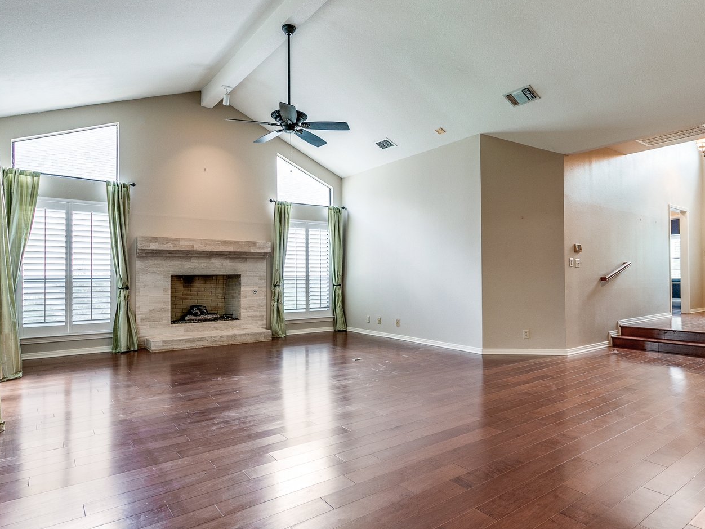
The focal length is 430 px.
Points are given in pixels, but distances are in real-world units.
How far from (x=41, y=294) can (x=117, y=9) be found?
13.5 ft

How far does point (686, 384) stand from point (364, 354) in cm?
383

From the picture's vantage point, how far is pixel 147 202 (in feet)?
23.4

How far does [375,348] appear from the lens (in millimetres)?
6680

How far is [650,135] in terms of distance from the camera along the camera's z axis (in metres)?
5.38

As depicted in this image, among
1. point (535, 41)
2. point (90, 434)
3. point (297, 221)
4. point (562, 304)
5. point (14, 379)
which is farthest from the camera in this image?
point (297, 221)

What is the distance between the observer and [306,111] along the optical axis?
7036mm

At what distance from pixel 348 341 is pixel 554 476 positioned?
5327 mm

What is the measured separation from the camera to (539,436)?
9.45 feet

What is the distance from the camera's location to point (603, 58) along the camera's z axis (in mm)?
4087

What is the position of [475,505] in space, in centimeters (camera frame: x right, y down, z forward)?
(59, 116, 201)

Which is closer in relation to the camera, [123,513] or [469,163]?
[123,513]

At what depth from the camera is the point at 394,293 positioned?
7.70 metres

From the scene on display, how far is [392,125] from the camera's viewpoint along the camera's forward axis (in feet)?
21.8

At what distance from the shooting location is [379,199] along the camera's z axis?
26.5 ft

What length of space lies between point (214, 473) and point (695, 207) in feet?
35.7

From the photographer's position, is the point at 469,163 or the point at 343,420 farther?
the point at 469,163

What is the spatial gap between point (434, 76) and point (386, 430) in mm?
4161

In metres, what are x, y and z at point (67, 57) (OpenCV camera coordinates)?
(-3.06, -2.23, 4.91)

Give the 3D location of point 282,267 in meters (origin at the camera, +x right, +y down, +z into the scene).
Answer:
(-1.30, 0.06, 8.25)

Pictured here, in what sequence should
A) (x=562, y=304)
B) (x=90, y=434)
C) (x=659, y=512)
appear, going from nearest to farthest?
(x=659, y=512)
(x=90, y=434)
(x=562, y=304)

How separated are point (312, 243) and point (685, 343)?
254 inches
